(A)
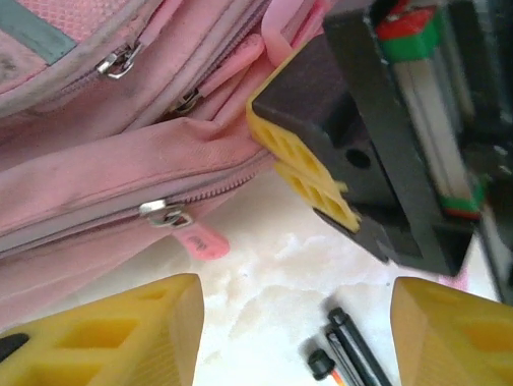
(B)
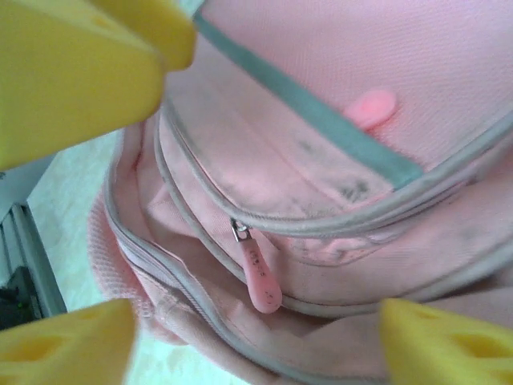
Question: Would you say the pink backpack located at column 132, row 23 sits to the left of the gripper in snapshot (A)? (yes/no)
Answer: yes

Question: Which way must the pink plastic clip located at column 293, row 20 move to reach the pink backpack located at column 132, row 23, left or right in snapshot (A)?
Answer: left

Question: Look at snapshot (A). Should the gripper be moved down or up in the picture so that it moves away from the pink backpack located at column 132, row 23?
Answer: down

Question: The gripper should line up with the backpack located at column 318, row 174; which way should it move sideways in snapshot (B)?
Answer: right

